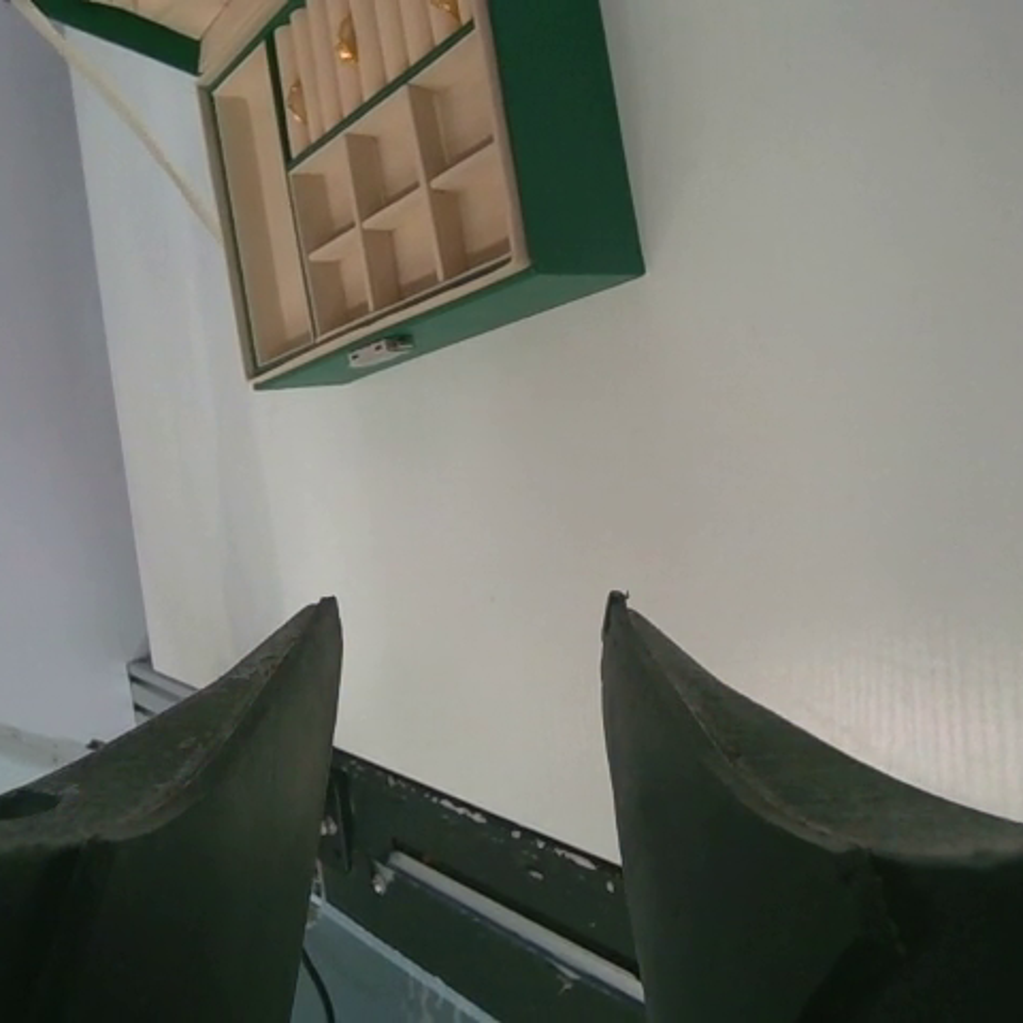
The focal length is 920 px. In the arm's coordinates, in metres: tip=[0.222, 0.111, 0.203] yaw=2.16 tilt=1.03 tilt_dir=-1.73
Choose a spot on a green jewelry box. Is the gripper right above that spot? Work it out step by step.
Green jewelry box: at (423, 192)
Going straight down, the gripper lands at: (985, 458)
Offset right in the image ≈ -0.203 m
Offset up in the image ≈ 0.081 m
Image right, in the arm's axes = (cos(yaw), sin(yaw)) = (cos(2.16), sin(2.16)) = (-0.556, 0.831)
Image up, in the arm's axes = (-sin(yaw), cos(yaw)) = (-0.831, -0.556)
Move = offset right × image right + offset up × image up = -0.203 × (-0.556, 0.831) + 0.081 × (-0.831, -0.556) = (0.046, -0.214) m
New position = tip + move = (0.222, 0.111) + (0.046, -0.214) = (0.268, -0.103) m
Length of the move = √(0.046² + (-0.214)²) = 0.219 m
Lined up (within 0.02 m)? 0.219 ≥ 0.02, so no
